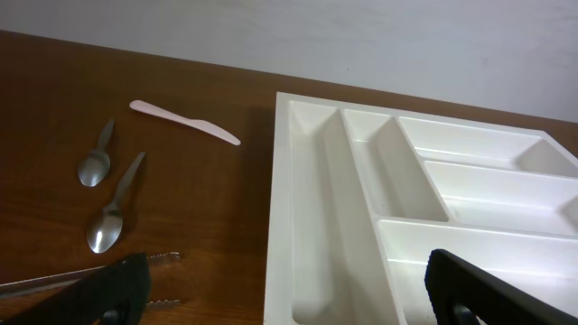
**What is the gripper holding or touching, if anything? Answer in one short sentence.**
The gripper does not appear to be holding anything.

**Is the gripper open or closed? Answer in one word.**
Open

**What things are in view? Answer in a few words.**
Spoons, a pink knife, a white divided tray, a dark wooden table

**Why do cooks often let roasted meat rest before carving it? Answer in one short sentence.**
Resting helps the meat keep more of its juices when it is cut.

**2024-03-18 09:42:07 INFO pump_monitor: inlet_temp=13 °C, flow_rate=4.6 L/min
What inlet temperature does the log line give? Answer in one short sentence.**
The inlet temperature is 13 °C.

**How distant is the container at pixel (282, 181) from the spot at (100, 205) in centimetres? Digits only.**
18.0

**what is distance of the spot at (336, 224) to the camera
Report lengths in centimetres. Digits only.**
31.6

